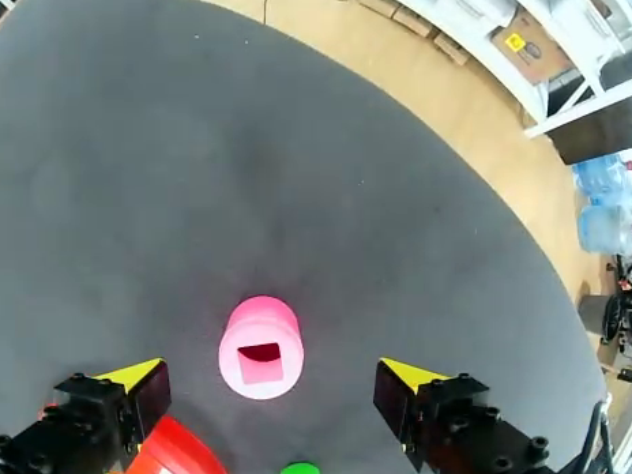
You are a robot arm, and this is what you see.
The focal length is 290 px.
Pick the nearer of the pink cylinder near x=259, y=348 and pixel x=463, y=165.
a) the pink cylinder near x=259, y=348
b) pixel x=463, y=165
a) the pink cylinder near x=259, y=348
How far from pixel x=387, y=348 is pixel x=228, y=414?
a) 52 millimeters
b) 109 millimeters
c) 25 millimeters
b) 109 millimeters
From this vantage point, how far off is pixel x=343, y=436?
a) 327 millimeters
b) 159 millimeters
b) 159 millimeters
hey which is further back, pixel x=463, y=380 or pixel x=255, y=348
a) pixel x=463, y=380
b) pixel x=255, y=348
b) pixel x=255, y=348
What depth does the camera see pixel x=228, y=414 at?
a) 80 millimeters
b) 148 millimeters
b) 148 millimeters
